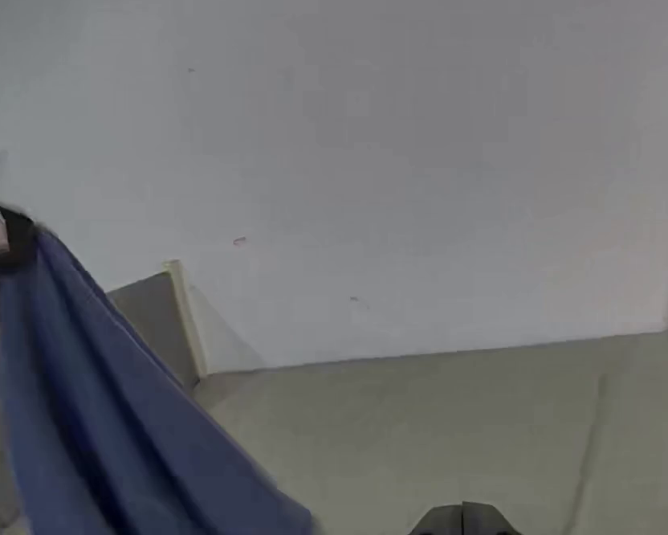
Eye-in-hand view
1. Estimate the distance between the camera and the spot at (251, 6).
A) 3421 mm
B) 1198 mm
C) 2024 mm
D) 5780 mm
B) 1198 mm
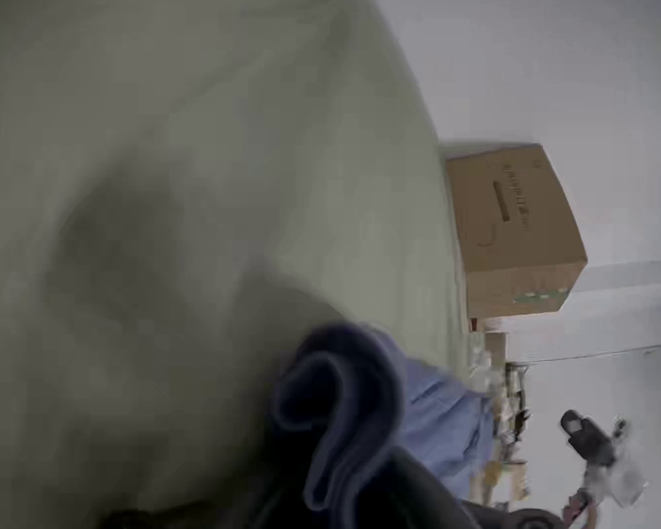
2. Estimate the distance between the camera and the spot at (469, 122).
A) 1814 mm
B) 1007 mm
B) 1007 mm
